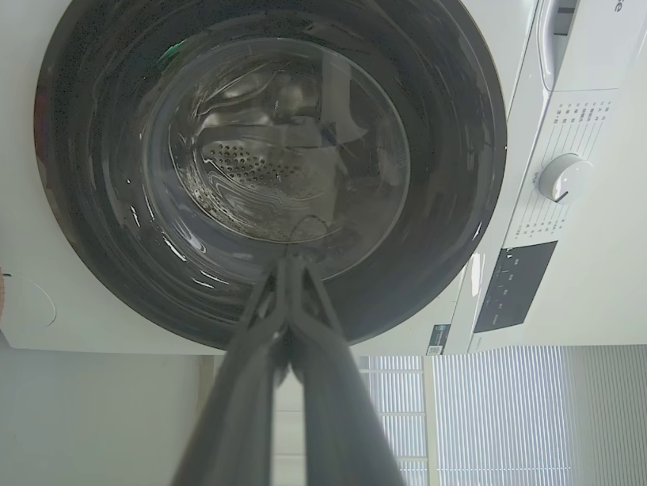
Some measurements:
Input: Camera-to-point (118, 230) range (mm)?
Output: 449 mm
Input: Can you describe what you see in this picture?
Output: A gripper is in front of the round, dark-rimmed glass door of a white washing machine, which appears sideways with its dial and dark display panel on the right.
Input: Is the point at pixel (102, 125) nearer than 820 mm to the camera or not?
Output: yep
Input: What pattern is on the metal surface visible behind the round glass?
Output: Rows of small round holes
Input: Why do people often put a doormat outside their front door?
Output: So that people can wipe dirt off their shoes before going inside.
